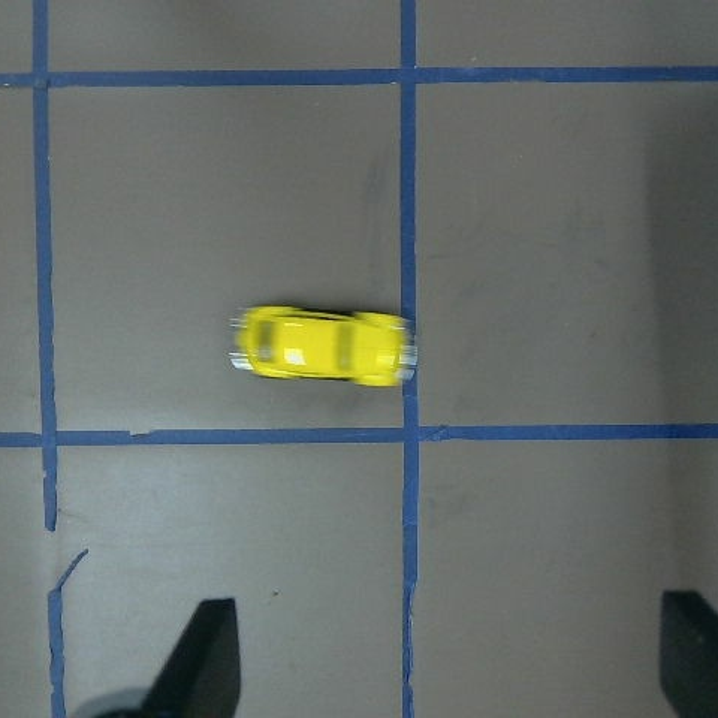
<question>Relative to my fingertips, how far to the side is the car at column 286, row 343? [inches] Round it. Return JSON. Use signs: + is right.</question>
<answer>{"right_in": -3}</answer>
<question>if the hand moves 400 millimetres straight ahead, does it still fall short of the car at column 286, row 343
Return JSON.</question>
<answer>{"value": false}</answer>
